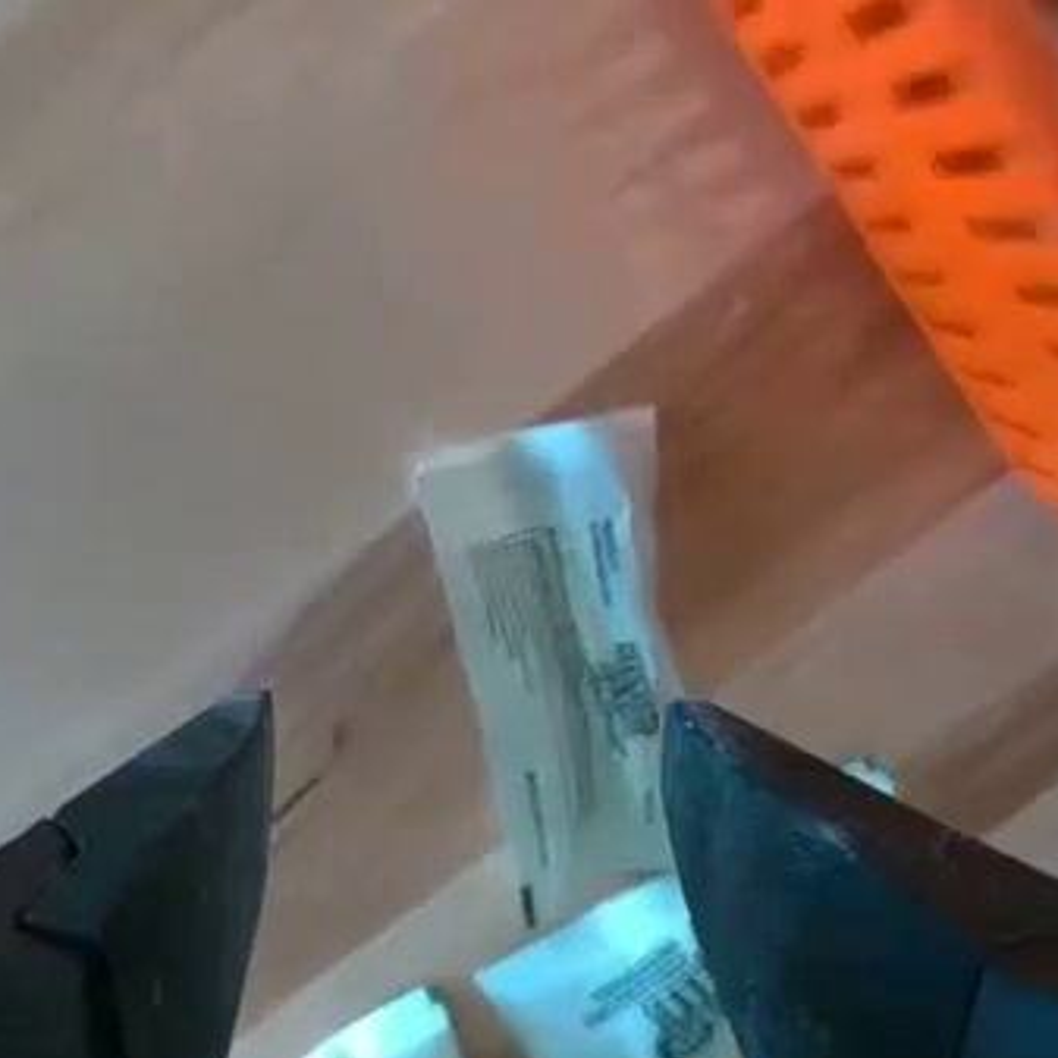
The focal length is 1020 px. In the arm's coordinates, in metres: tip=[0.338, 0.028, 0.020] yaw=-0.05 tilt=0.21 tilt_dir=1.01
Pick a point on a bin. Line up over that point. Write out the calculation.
Bin: pixel (1043, 284)
Spot straight below the gripper: (448, 687)
Error right in the picture ≈ 0.045 m
Error up in the picture ≈ 0.047 m
Picture right, in the arm's axes = (cos(yaw), sin(yaw)) = (cos(-0.05), sin(-0.05)) = (0.999, -0.050)
Picture up, in the arm's axes = (-sin(yaw), cos(yaw)) = (0.050, 0.999)
Move = error right × picture right + error up × picture up = 0.045 × (0.999, -0.050) + 0.047 × (0.050, 0.999) = (0.047, 0.045) m
New position = tip + move = (0.338, 0.028) + (0.047, 0.045) = (0.385, 0.073) m
Distance to move = √(0.047² + 0.045²) = 0.065 m
Lined up to begin with (within 0.02 m)? 0.065 ≥ 0.02, so no
